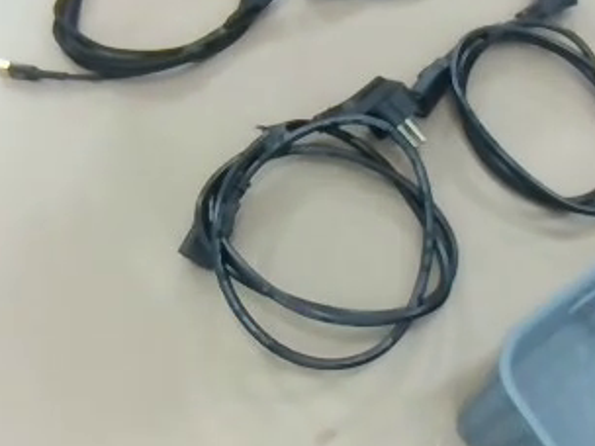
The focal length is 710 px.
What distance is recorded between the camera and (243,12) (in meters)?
0.497

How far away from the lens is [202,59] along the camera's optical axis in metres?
0.498

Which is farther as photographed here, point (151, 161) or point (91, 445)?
point (151, 161)

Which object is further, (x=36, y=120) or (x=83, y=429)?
(x=36, y=120)

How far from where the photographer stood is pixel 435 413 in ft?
1.298

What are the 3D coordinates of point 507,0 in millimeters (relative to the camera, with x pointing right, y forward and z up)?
(164, 534, 181)

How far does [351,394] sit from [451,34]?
11.08 inches

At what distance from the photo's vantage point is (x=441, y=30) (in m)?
0.517

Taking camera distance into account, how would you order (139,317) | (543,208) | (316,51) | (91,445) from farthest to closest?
(316,51) → (543,208) → (139,317) → (91,445)

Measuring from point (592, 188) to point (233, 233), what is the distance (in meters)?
0.245

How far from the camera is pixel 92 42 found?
1.621 feet

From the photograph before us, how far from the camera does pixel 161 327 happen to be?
1.367ft

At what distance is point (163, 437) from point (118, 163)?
0.184 metres

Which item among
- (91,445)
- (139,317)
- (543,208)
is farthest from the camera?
(543,208)

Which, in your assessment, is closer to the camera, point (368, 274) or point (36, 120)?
point (368, 274)

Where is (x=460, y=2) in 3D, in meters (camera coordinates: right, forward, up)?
(0.124, 0.530, 0.175)

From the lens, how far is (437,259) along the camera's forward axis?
1.432ft

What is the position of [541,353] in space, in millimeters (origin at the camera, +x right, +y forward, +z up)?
(147, 406, -78)

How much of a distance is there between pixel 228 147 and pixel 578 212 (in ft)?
0.765

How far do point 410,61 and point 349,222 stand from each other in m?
0.138

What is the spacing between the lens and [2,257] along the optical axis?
1.433 feet

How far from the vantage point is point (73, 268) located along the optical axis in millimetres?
434

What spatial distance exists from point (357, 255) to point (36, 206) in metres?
0.214
